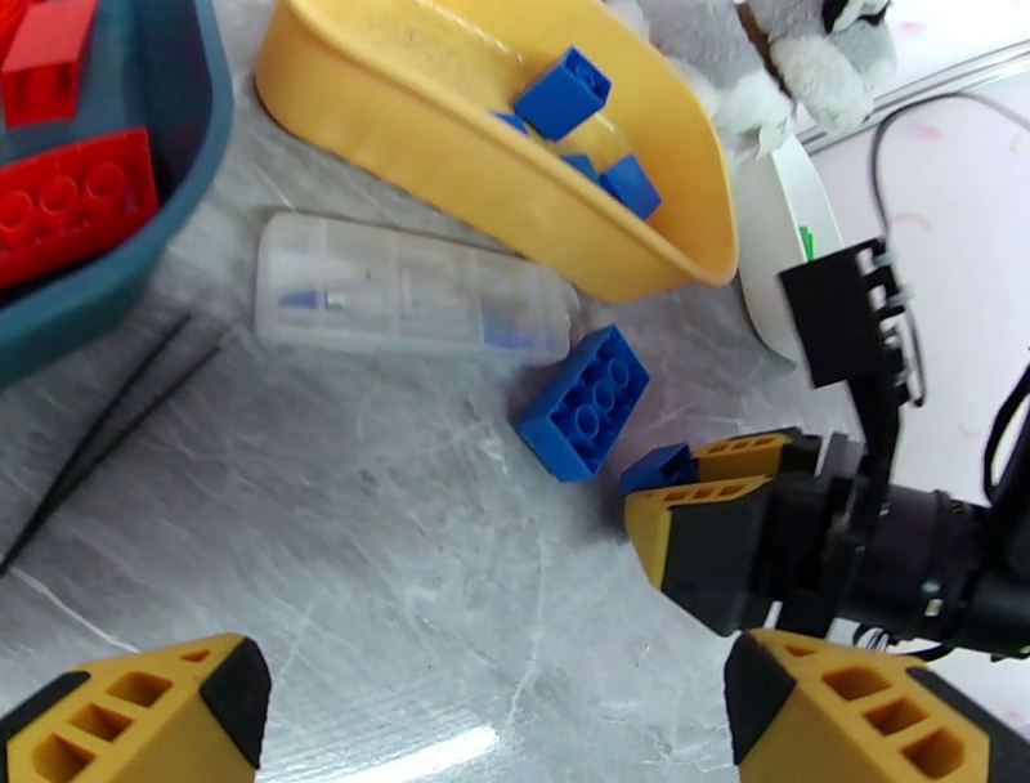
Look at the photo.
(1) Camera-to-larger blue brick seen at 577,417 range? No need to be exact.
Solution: Around 22 cm
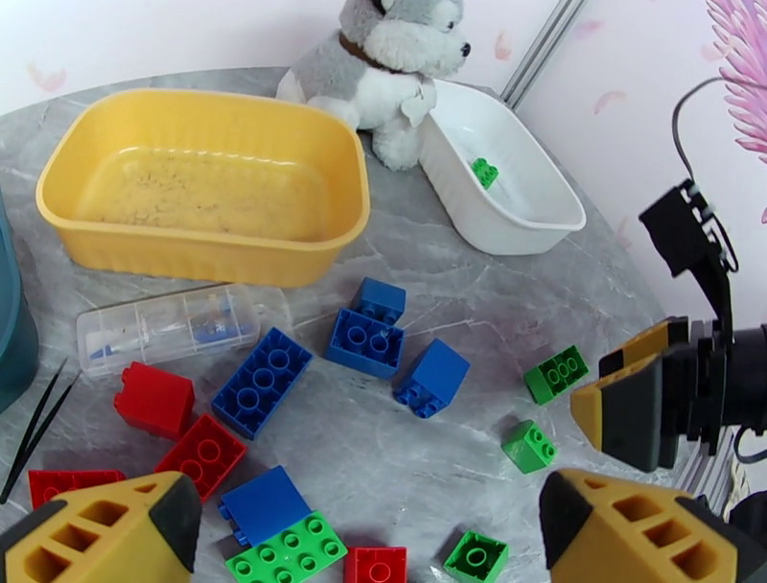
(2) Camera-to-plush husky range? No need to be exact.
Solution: Around 30 cm
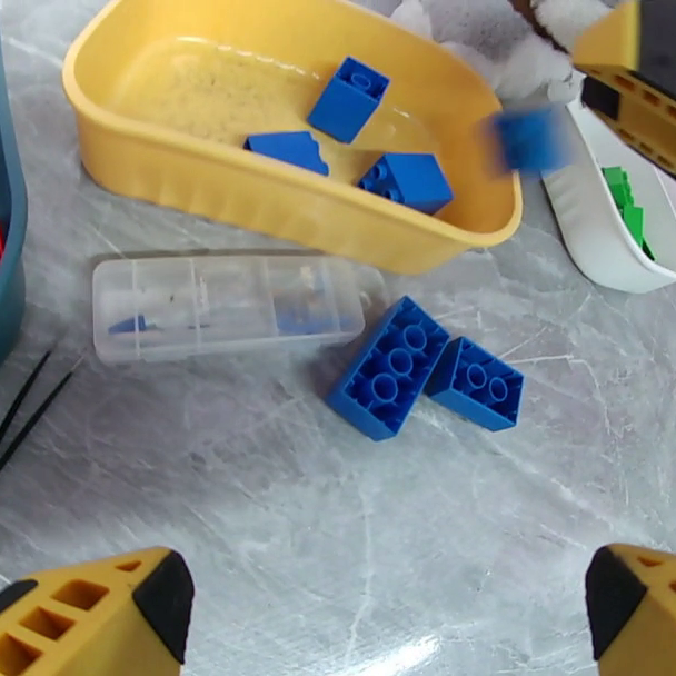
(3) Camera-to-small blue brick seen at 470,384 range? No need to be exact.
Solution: Around 24 cm
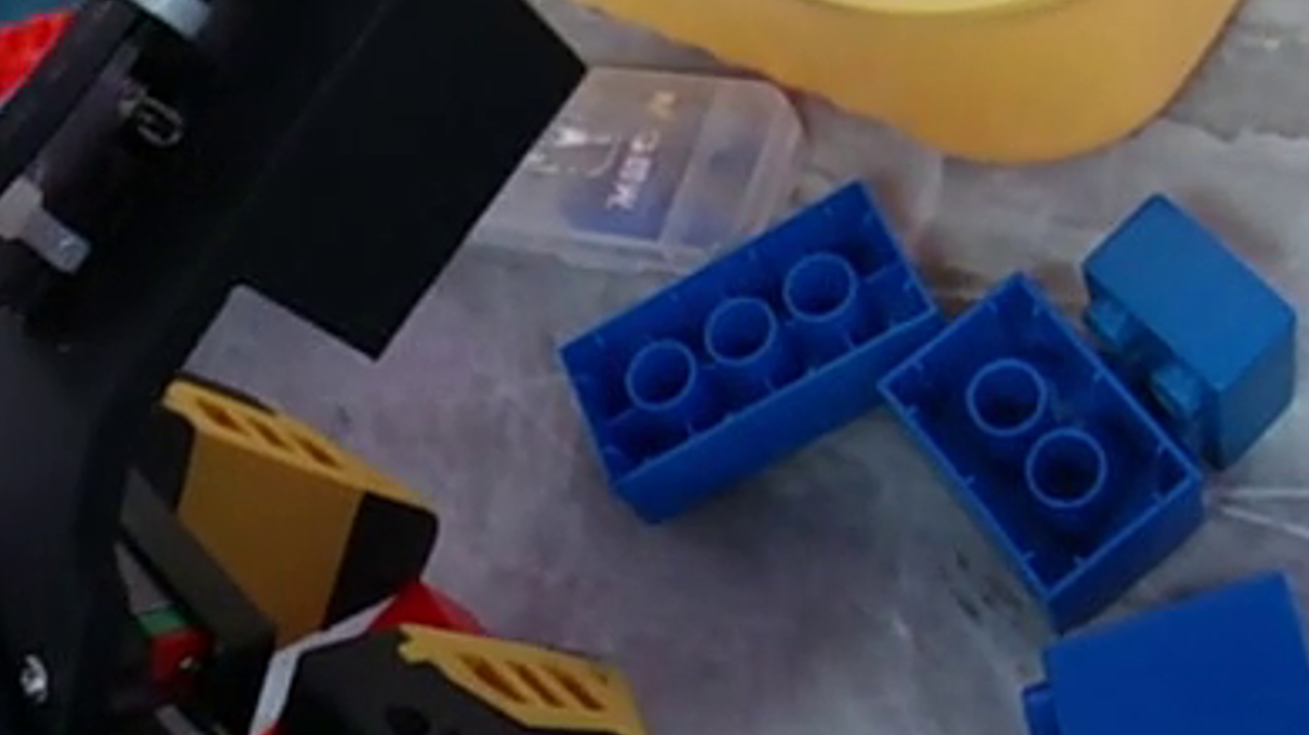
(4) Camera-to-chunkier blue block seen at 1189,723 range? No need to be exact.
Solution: Around 17 cm
